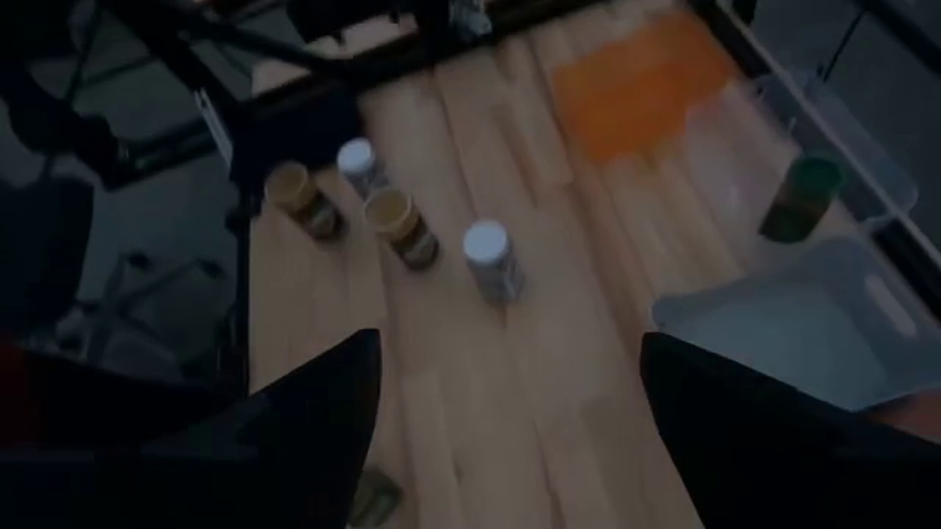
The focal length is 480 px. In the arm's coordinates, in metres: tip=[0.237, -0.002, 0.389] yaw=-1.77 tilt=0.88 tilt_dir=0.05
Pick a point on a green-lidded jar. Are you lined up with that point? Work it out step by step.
Green-lidded jar: pixel (809, 190)
Where the gripper would land if it went straight down: (609, 480)
Error right in the picture ≈ 0.205 m
Error up in the picture ≈ 0.222 m
Picture right, in the arm's axes = (cos(yaw), sin(yaw)) = (cos(-1.77), sin(-1.77)) = (-0.198, -0.980)
Picture up, in the arm's axes = (-sin(yaw), cos(yaw)) = (0.980, -0.198)
Move = error right × picture right + error up × picture up = 0.205 × (-0.198, -0.980) + 0.222 × (0.980, -0.198) = (0.177, -0.245) m
Target = tip + move = (0.237, -0.002) + (0.177, -0.245) = (0.414, -0.247) m
Length of the move = √(0.177² + (-0.245)²) = 0.302 m
Lined up (within 0.02 m)? 0.302 ≥ 0.02, so no
